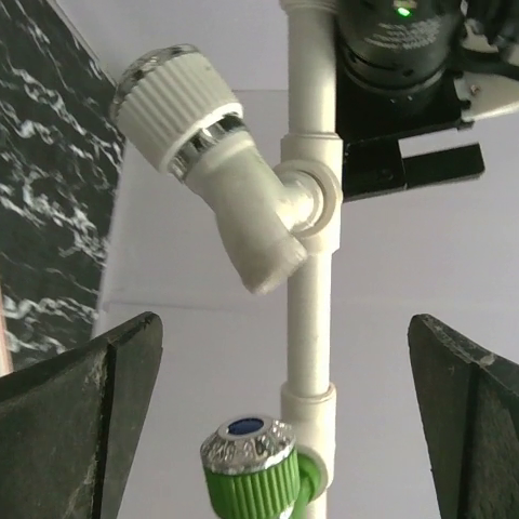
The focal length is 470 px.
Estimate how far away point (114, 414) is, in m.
0.110
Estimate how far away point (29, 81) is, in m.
0.573
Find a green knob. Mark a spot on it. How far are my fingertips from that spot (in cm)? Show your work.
Where the fingertips would meet: at (283, 320), depth ≈ 14.9 cm
Green knob: at (248, 451), depth ≈ 17.7 cm
Ahead = object depth - fingertip depth = 17.7 - 14.9 = 2.8 cm
Right of the fingertips ≈ -1.5 cm
Down from the fingertips ≈ 5.3 cm
Distance = √(ahead² + right² + down²) = √(2.8² + (-1.5)² + 5.3²) = 6.2 cm
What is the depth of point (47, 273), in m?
0.619
